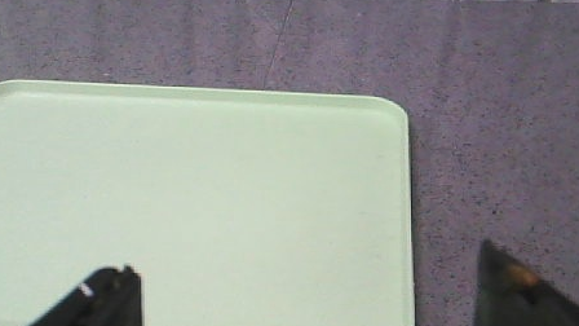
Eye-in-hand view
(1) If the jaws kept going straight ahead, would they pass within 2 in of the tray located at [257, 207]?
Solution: No.
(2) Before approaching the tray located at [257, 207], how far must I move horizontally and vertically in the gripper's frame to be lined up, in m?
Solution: 0.03 left, 0.13 down
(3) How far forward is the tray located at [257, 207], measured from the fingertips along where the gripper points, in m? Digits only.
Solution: 0.29
